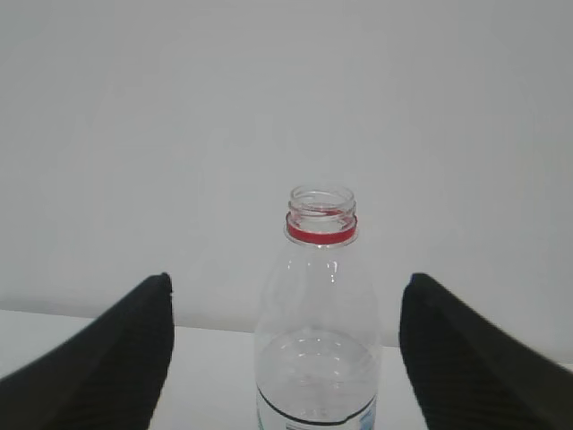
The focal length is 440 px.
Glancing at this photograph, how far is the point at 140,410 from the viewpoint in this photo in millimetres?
91

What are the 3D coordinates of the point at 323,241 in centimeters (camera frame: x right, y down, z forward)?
(1.5, 1.8, 18.2)

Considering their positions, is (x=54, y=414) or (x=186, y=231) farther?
(x=186, y=231)

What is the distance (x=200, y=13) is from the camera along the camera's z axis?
35.6 cm

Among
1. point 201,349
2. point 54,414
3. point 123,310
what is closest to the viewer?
point 54,414

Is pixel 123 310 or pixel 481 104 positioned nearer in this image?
pixel 123 310

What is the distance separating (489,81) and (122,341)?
13.67 inches

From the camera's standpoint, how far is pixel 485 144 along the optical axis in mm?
368

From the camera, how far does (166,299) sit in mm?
110

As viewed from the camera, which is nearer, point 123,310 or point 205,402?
point 123,310

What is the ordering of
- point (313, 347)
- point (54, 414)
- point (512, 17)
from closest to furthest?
point (54, 414), point (313, 347), point (512, 17)

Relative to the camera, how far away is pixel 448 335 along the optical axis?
0.09 meters

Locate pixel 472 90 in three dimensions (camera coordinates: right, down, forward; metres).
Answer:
(0.147, -0.086, 0.354)

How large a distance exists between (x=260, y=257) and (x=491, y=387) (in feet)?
1.22

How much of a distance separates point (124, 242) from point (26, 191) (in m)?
0.11

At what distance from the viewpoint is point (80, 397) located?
6.9cm

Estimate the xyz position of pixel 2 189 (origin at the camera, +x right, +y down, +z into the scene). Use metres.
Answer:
(-0.288, -0.010, 0.446)

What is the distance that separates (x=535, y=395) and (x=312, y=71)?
1.073ft

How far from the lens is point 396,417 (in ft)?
1.16

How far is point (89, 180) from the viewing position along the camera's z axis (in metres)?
0.43

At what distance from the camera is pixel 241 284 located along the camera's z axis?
452 millimetres

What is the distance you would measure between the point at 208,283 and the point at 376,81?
25.9 centimetres

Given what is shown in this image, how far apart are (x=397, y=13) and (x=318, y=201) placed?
0.22 m
